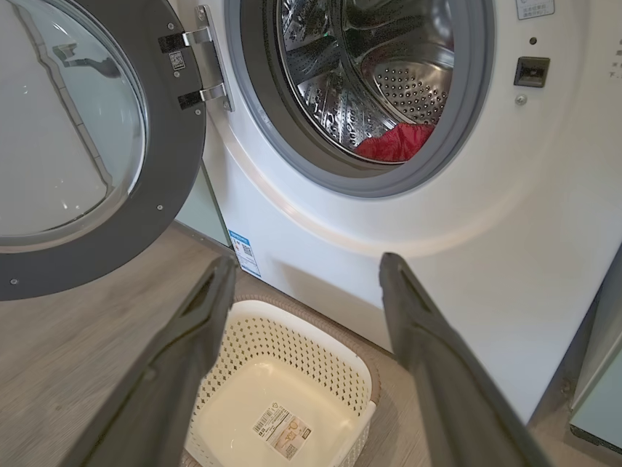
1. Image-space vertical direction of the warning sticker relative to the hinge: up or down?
down
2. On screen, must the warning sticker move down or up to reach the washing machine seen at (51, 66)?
up
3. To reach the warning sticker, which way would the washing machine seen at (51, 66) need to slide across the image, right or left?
right
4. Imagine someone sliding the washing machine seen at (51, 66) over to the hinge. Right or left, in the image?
right
